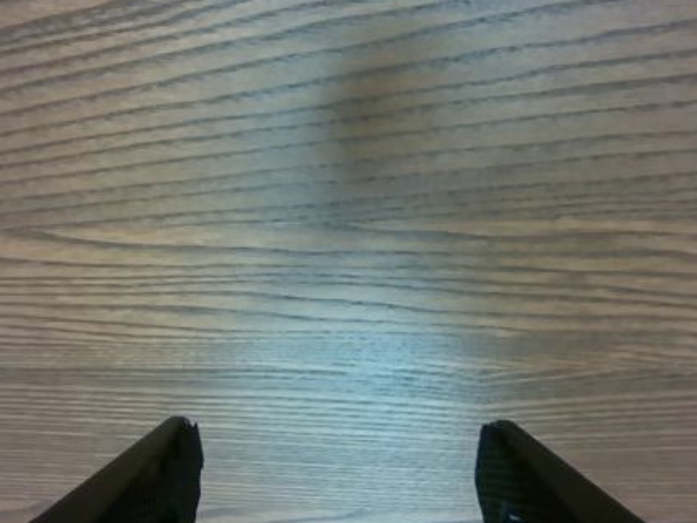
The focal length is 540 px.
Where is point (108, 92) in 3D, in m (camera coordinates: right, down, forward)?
(-0.096, -0.067, 0.210)

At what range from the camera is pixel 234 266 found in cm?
23.7

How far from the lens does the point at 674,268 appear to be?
0.739ft

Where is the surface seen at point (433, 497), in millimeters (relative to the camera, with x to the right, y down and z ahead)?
(44, 123, 283)

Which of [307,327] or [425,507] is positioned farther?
[425,507]

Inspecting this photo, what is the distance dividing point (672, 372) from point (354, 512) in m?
0.172

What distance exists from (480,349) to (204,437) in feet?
0.480

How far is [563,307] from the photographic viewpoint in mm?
236

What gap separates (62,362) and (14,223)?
2.89 inches

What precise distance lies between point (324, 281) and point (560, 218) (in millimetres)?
102

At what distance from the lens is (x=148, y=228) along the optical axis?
0.233m

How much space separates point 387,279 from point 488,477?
14.7cm

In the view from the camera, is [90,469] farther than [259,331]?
Yes

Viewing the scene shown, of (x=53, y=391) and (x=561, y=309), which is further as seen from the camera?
(x=53, y=391)

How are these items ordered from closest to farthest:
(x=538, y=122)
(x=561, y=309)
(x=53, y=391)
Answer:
1. (x=538, y=122)
2. (x=561, y=309)
3. (x=53, y=391)

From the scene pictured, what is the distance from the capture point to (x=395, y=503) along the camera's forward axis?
28.7 cm

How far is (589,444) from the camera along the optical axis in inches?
10.36

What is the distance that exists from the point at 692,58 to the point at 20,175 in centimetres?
26.9

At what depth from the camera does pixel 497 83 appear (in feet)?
0.658

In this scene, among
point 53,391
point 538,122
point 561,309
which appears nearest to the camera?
point 538,122

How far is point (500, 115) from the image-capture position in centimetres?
20.5

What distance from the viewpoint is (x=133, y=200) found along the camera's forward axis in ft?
0.749

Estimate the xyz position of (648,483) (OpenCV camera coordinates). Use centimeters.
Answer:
(14.9, 11.0, 27.1)
